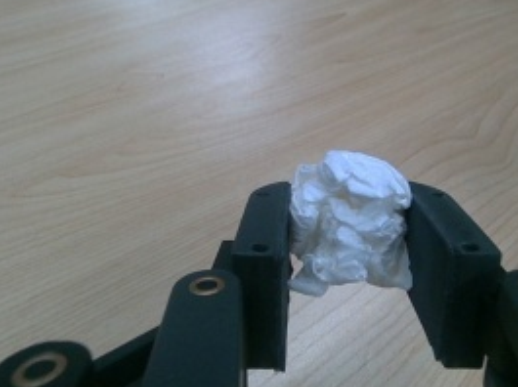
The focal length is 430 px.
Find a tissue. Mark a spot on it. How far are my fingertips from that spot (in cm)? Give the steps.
Where the fingertips would meet: at (337, 221), depth: about 11.4 cm
Tissue: at (350, 190), depth: about 9.2 cm
Forward = object depth - fingertip depth = 9.2 - 11.4 = -2.2 cm
Right of the fingertips: about 0.1 cm
Down from the fingertips: about -0.8 cm
Straight-line distance = sqrt(forward^2 + right^2 + down^2) = sqrt((-2.2)^2 + 0.1^2 + (-0.8)^2) = 2.3 cm
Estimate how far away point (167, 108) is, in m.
0.261
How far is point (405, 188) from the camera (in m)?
0.096
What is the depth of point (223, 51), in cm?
30.6
